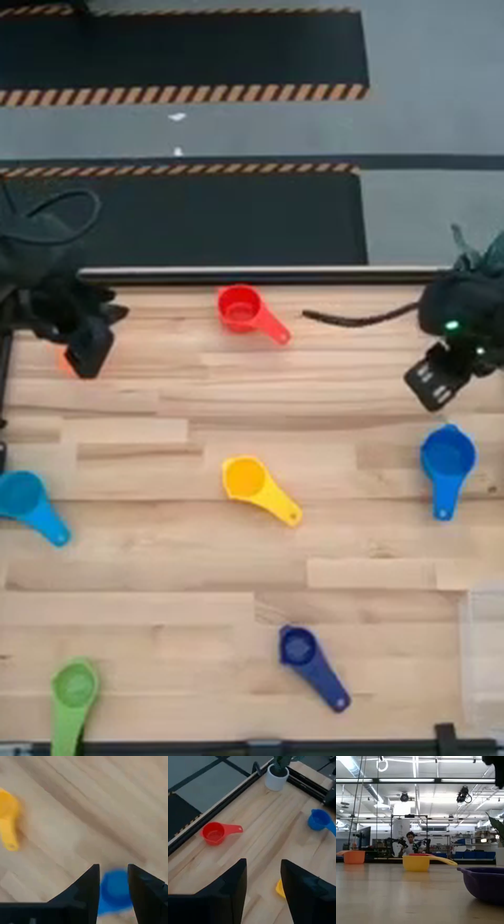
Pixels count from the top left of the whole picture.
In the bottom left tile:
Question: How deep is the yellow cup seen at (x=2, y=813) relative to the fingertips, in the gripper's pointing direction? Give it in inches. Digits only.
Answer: 10.1

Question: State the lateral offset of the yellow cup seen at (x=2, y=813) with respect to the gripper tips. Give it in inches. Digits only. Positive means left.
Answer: +9.2

